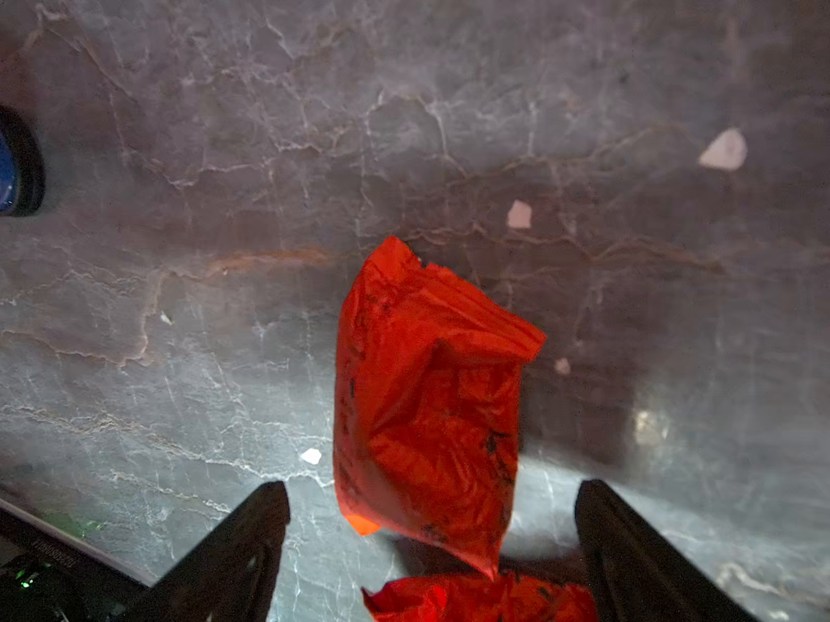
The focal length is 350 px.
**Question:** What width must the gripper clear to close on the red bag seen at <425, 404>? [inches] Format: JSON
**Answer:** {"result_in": 2.0}

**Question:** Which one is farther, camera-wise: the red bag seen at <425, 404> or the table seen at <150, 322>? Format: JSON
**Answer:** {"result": "table"}

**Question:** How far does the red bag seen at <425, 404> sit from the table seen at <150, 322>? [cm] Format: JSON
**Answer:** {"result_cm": 12.7}

